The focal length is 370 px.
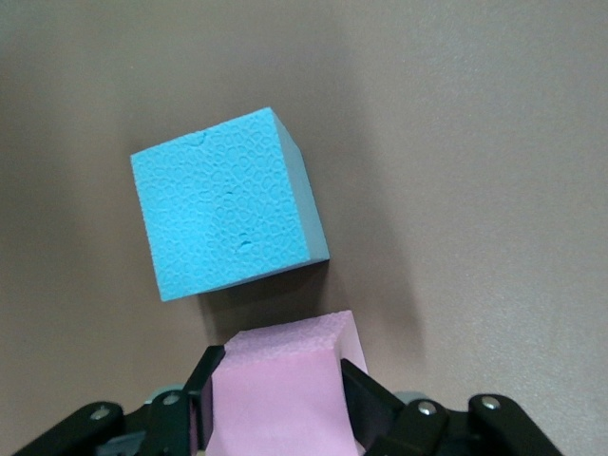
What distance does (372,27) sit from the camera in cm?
18.9

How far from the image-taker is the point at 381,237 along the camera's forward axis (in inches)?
7.18

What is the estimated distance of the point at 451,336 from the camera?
17.2 cm

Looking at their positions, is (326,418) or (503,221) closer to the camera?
(326,418)

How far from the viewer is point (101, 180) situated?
0.730 ft

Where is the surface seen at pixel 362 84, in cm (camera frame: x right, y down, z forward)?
(2.9, -7.5, 18.9)

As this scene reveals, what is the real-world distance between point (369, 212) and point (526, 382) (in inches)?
4.12

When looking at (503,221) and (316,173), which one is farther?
(316,173)

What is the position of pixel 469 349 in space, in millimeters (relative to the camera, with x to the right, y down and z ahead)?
(76, 56, 170)

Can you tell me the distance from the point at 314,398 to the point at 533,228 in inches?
4.82

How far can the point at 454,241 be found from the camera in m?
0.17

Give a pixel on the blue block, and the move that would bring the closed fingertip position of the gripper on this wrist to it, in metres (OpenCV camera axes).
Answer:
(228, 204), offset (-0.019, -0.069, -0.025)

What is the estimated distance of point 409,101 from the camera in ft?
0.60

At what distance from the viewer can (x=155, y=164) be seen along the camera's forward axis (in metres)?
0.15

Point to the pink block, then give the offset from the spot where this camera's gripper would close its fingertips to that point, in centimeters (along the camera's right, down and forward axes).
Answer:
(281, 395), offset (0.2, 0.0, -3.1)

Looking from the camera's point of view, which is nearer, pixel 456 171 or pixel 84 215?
pixel 456 171

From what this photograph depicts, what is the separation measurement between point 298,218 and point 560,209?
0.12 metres

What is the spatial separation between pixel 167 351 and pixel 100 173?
0.12m

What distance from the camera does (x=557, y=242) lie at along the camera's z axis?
0.536 ft
